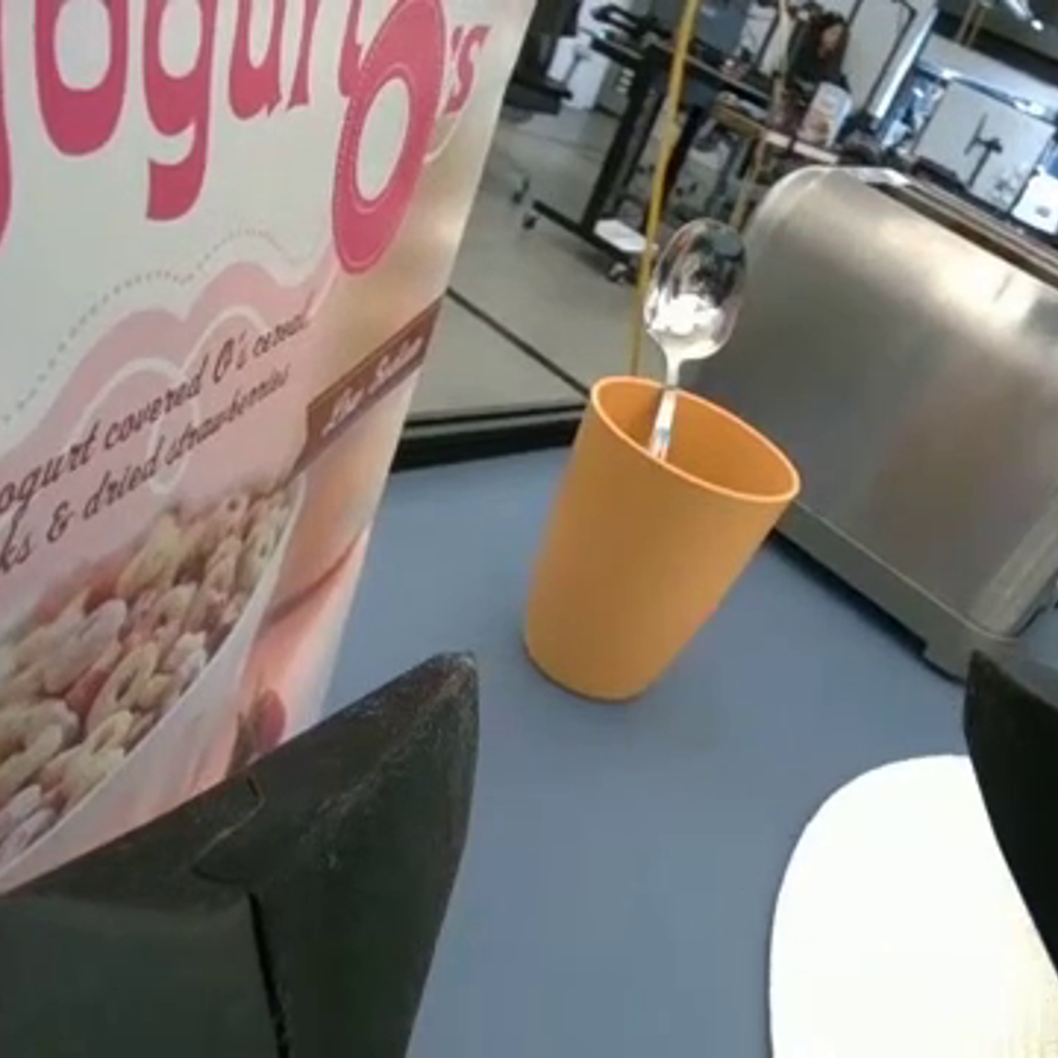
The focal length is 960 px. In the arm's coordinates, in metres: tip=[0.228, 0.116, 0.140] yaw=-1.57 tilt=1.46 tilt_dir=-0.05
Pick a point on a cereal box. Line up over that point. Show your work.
Cereal box: at (33, 442)
Spot straight below the gripper: below the picture
Offset right in the picture ≈ -0.078 m
Offset up in the picture ≈ 0.001 m
Picture right, in the arm's axes = (cos(yaw), sin(yaw)) = (cos(-1.57), sin(-1.57)) = (0.001, -1.000)
Picture up, in the arm's axes = (-sin(yaw), cos(yaw)) = (1.000, 0.001)
Move = offset right × picture right + offset up × picture up = -0.078 × (0.001, -1.000) + 0.001 × (1.000, 0.001) = (0.001, 0.078) m
Target = tip + move = (0.228, 0.116) + (0.001, 0.078) = (0.229, 0.194) m
Distance to move = √(0.001² + 0.078²) = 0.078 m
Already lined up (within 0.02 m)? 0.078 ≥ 0.02, so no
